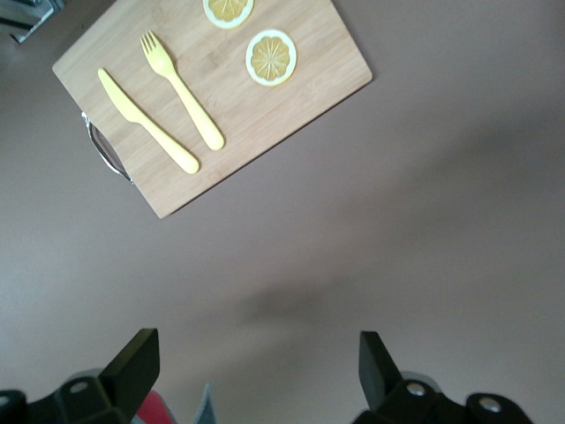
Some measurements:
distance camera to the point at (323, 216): 44.8 cm
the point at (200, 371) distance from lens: 56.3 cm
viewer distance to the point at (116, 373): 11.4 cm
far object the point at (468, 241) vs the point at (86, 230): the point at (86, 230)
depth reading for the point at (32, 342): 61.3 cm
